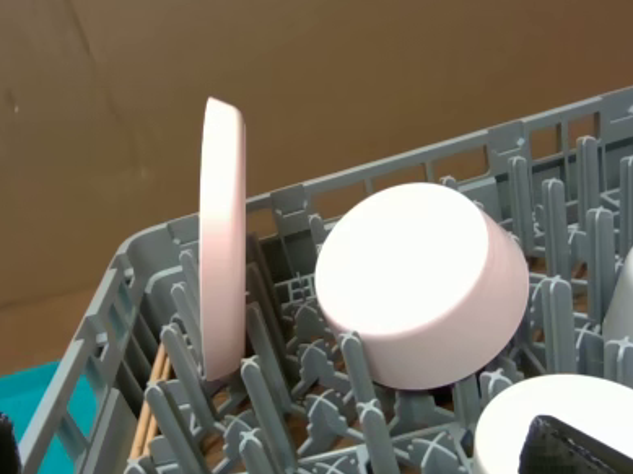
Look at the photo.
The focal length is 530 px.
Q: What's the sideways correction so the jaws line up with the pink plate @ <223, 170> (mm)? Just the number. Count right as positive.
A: -24
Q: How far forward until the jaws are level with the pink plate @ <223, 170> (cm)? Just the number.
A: 19.1
